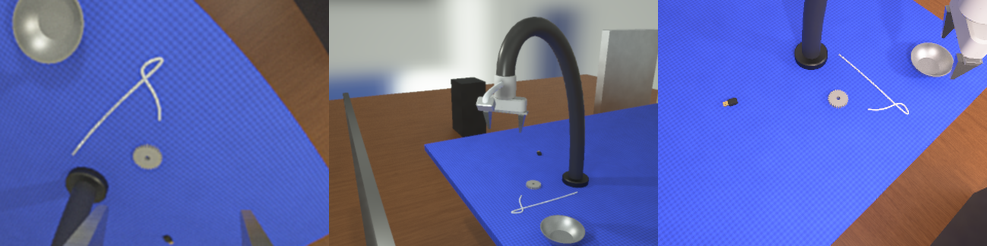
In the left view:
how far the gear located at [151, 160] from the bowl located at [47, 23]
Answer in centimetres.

28.2 cm.

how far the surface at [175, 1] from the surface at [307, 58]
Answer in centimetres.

88.0 cm.

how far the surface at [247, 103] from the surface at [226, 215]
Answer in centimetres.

27.6 cm.

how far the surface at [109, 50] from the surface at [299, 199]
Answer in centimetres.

47.7 cm.

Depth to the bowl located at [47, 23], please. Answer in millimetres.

329 mm.

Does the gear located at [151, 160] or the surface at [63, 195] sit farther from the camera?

The surface at [63, 195].

